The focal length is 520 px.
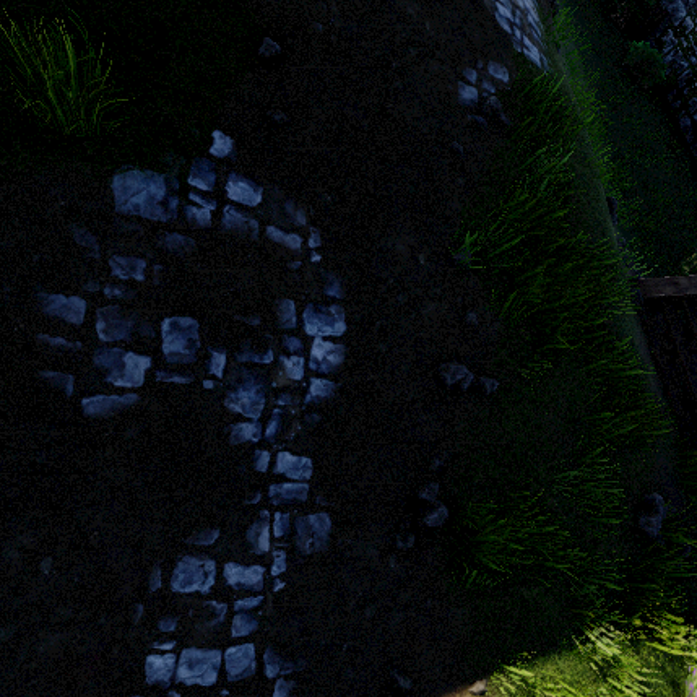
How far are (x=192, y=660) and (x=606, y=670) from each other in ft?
13.7

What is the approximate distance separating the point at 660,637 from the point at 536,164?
5.55 metres

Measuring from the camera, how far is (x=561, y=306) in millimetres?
5403

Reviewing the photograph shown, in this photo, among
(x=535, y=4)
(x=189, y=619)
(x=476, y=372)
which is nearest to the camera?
(x=189, y=619)

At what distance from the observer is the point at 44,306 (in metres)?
4.00

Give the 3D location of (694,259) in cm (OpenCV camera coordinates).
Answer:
(743, -186, 1102)

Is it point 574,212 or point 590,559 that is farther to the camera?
point 574,212

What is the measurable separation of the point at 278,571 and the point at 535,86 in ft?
21.5

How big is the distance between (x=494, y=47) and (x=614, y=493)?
18.0 feet

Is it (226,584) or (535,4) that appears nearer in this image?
(226,584)

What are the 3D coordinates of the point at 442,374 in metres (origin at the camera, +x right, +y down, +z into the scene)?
(0.91, 0.28, 4.95)

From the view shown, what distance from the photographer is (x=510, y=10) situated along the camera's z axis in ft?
23.7

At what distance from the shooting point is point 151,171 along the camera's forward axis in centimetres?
449

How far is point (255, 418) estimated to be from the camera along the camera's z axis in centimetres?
444

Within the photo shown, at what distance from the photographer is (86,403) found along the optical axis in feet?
13.1

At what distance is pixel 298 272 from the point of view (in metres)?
4.84

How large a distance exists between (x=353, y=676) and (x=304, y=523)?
144cm

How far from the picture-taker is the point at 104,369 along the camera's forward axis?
161 inches

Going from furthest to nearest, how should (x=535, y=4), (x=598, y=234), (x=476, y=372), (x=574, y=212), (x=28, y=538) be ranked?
(x=535, y=4), (x=598, y=234), (x=574, y=212), (x=476, y=372), (x=28, y=538)

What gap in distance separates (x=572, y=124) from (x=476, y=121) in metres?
2.03

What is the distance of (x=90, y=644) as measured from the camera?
3667mm

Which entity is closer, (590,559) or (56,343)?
(56,343)

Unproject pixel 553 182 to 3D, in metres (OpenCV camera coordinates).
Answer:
(2.32, -1.83, 5.98)
